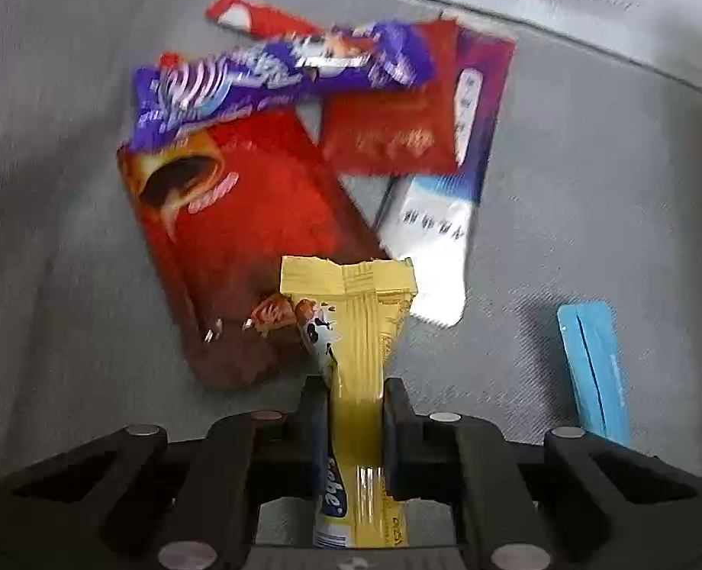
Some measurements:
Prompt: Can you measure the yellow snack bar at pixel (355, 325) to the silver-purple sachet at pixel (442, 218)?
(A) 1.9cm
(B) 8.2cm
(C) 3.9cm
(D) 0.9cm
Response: B

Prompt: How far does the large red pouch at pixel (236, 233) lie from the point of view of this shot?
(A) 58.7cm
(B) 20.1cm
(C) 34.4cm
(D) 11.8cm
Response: B

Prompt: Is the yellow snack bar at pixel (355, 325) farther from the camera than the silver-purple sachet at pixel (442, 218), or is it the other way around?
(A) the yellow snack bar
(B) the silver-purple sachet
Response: B

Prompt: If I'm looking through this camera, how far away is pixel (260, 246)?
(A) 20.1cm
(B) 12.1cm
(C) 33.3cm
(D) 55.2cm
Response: A

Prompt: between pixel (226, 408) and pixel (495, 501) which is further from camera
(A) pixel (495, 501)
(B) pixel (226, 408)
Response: B

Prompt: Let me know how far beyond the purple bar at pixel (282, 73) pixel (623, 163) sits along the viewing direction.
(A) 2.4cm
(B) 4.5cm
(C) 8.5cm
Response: B

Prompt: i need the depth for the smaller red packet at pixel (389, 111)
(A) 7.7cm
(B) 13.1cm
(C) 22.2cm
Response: C

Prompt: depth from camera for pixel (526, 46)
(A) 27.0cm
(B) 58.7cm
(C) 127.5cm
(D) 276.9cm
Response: A

